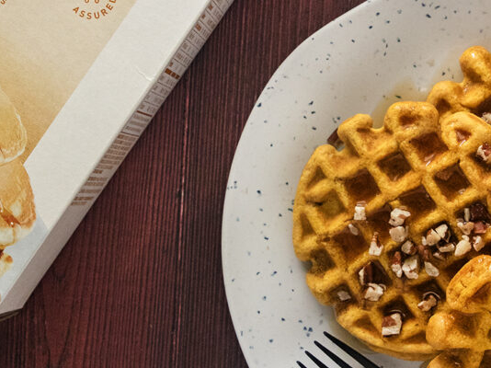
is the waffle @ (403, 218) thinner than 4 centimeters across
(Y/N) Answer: N
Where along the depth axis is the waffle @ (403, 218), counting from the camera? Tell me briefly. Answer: The estimated depth of the waffle @ (403, 218) from the camera is 42.0 centimeters.
